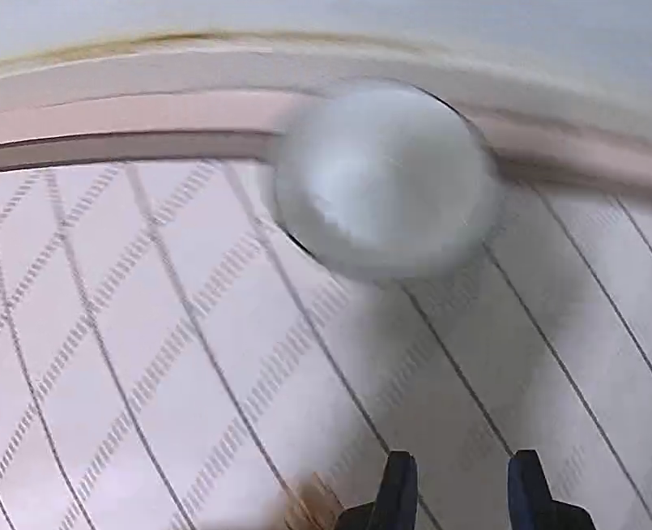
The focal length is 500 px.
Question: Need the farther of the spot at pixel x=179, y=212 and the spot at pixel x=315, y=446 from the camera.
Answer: spot at pixel x=179, y=212

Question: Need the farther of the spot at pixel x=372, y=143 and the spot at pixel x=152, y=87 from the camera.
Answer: spot at pixel x=152, y=87

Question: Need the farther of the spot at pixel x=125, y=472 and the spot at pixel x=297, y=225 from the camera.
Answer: spot at pixel x=297, y=225

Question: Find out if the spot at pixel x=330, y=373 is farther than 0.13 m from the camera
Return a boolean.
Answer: true

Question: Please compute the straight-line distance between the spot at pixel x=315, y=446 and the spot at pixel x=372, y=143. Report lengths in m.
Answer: 0.160

